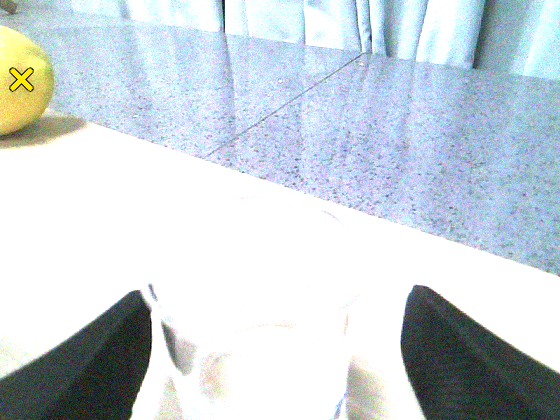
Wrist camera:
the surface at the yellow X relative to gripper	15 cm to the left / 5 cm up / 16 cm forward
